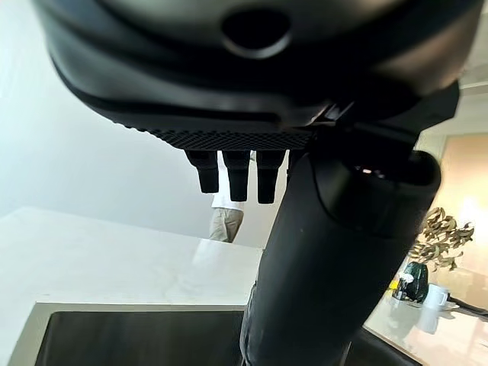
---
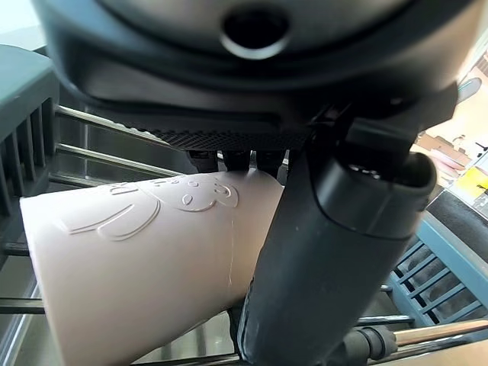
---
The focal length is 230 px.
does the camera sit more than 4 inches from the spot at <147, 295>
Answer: no
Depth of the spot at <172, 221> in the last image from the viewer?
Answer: 3.4 inches
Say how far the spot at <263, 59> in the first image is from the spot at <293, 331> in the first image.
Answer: 2.8 inches
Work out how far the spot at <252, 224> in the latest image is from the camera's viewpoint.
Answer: 3.9 inches
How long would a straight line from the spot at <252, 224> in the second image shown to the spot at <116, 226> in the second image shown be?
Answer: 2.0 inches
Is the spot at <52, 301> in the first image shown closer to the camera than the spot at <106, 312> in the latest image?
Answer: no
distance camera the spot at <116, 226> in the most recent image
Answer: 3.1 inches
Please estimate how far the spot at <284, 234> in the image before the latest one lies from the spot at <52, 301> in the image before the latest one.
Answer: 15.3 inches
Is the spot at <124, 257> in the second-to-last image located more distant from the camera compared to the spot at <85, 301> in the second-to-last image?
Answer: yes
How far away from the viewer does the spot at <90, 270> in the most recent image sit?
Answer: 2.7 inches
